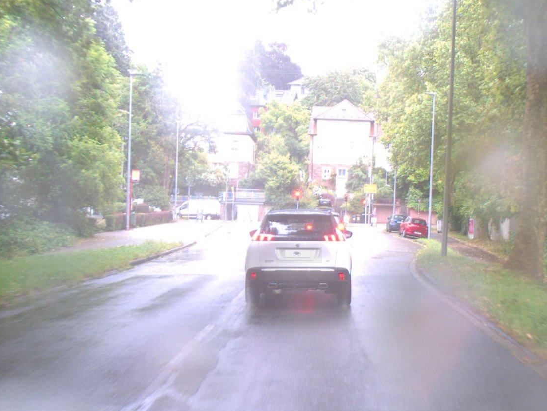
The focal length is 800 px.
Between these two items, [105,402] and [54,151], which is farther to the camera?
[54,151]

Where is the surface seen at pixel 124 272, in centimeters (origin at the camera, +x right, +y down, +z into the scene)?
(-389, 169, 2148)

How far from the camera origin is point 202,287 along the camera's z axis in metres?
12.2

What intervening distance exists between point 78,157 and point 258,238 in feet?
72.9

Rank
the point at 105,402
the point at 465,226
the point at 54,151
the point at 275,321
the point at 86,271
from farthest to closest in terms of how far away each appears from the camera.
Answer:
the point at 465,226
the point at 54,151
the point at 86,271
the point at 275,321
the point at 105,402

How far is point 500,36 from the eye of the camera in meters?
24.5

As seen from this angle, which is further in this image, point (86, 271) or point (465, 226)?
point (465, 226)

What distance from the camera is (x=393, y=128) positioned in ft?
195

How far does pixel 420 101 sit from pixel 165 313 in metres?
40.7

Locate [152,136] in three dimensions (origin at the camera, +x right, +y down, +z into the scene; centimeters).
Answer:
(-1108, -606, 7503)

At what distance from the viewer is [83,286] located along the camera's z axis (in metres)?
17.1

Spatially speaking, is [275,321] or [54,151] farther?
[54,151]

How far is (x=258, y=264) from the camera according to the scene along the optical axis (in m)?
12.5

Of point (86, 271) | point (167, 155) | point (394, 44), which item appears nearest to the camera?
point (86, 271)

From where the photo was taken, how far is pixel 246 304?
12.4 metres

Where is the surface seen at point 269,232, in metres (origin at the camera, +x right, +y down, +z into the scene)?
(-0.07, 0.40, 12.44)

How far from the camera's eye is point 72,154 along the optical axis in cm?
3357

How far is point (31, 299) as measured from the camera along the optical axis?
1416 centimetres

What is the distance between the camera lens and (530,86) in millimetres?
18796

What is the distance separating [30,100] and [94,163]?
13.0 ft

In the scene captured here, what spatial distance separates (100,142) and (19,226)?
6.54 metres

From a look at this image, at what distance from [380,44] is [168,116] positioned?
28.8 meters

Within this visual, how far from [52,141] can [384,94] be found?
46.4 meters
